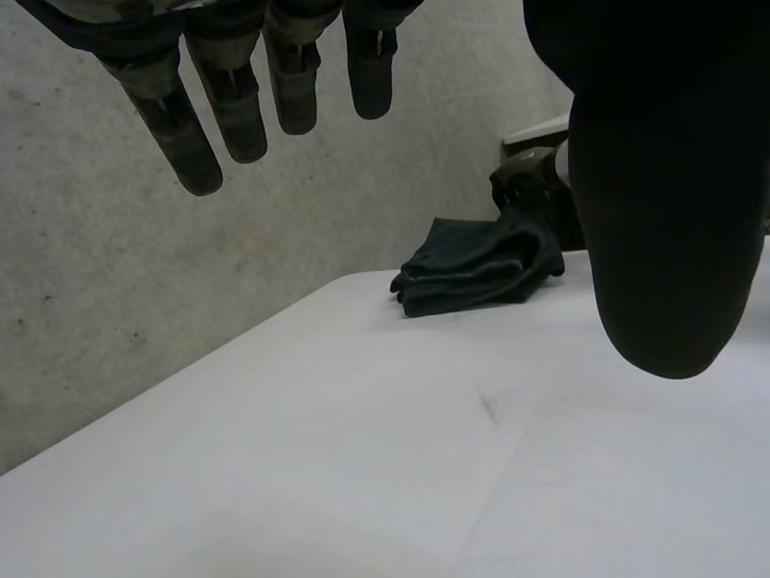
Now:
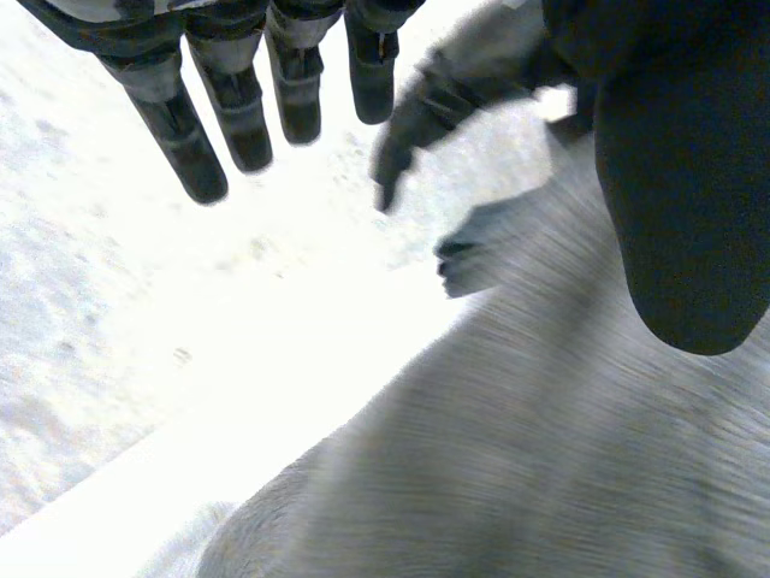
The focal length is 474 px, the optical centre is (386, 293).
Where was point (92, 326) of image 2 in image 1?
[48, 305]
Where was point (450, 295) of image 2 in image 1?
[404, 315]
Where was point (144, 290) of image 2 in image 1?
[106, 273]
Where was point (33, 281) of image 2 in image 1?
out of view
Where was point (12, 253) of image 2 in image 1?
out of view
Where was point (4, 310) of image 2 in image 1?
out of view
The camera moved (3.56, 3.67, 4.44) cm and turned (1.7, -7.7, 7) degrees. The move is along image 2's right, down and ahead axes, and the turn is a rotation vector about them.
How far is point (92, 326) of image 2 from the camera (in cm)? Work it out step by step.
Match in image 1: (48, 305)
Lens distortion: small
Corrected for the turn = (48, 305) rotated by (-1.7, 7.7, -7) degrees = (140, 352)
Parallax in x = 140 − 92 = 48 px
Pixels from centre = 140 − 386 = -246 px
Depth = (focal length × move right − pixels from centre × move ahead) / parallax = (474 × 3.56 − (-246) × 4.44) / 48 = (1687.44 − (-1092.24)) / 48 = 2779.68 / 48 = 57.9 cm
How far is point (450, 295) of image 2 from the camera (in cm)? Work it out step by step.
Match in image 1: (404, 315)
Lens distortion: small
Corrected for the turn = (404, 315) rotated by (-1.7, 7.7, -7) degrees = (472, 323)
Parallax in y = 323 − 295 = 28 px
Pixels from centre = 323 − 293 = 30 px
Depth = (focal length × move down − pixels from centre × move ahead) / parallax = (474 × 3.67 − 30 × 4.44) / 28 = (1739.58 − 133.2) / 28 = 1606.38 / 28 = 57.4 cm
